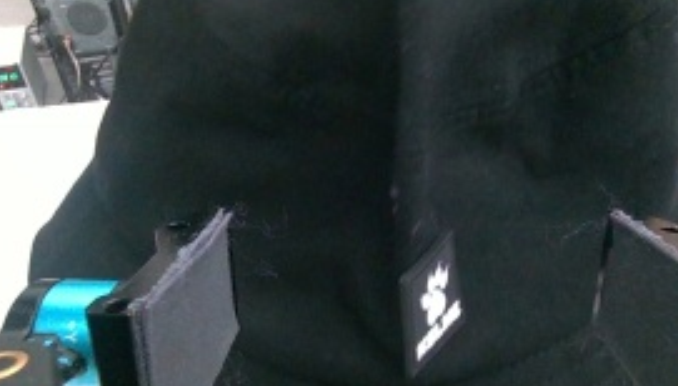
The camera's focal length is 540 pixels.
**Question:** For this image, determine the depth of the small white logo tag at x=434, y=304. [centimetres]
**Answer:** 14.2 cm.

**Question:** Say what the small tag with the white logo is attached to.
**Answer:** the black fabric item

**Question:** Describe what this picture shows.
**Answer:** A robot gripper's two grey-padded jaws are in front of a black fabric item with a small white-logo tag, with a white surface and some electronic equipment in the background.

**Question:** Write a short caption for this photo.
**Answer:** Black fabric with a logo tag seen between the padded jaws of a gripper.

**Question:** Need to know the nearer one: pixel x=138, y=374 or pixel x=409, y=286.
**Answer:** Pixel x=138, y=374.

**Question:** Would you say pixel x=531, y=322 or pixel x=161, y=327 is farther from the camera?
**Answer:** Pixel x=531, y=322.

